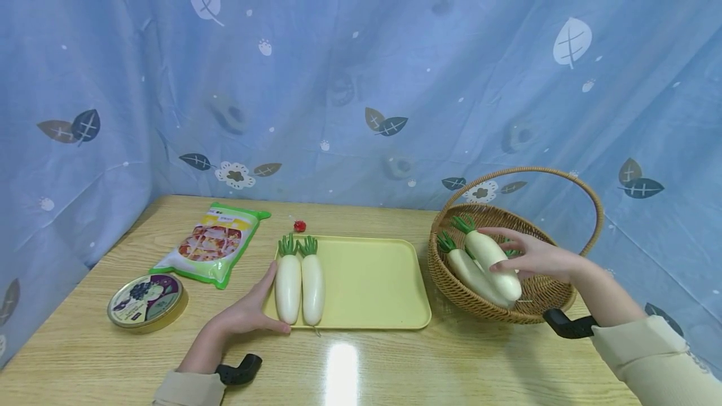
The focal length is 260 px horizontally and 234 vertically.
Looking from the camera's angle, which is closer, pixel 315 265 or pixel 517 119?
pixel 315 265

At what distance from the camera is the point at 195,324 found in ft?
1.431

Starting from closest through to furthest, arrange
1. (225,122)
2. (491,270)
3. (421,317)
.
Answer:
1. (491,270)
2. (421,317)
3. (225,122)

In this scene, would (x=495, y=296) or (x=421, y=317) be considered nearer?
(x=495, y=296)

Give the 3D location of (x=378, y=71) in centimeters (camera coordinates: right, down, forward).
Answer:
(3.4, -26.2, 47.1)

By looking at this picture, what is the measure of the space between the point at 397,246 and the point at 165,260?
1.513 feet

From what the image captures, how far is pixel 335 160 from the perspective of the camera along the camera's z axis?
602 mm

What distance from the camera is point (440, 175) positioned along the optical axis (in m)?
0.652

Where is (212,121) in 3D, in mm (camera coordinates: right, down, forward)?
(-298, -183, 532)

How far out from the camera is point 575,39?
1.468 ft

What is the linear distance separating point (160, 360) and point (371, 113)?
1.886 feet

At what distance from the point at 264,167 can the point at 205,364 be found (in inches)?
16.70

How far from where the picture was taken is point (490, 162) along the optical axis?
627mm

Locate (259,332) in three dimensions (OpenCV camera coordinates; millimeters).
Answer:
(-165, 236, 432)

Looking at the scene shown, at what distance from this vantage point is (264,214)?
0.623m

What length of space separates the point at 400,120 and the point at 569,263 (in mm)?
377

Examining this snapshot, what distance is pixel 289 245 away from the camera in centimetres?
54.5

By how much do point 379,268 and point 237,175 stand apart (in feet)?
1.341

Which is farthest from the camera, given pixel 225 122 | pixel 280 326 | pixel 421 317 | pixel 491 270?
pixel 225 122

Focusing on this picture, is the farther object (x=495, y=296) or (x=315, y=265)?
(x=315, y=265)

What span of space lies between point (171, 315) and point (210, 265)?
0.100 m

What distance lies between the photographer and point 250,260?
1.780 ft

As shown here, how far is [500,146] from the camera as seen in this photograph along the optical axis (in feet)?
1.965
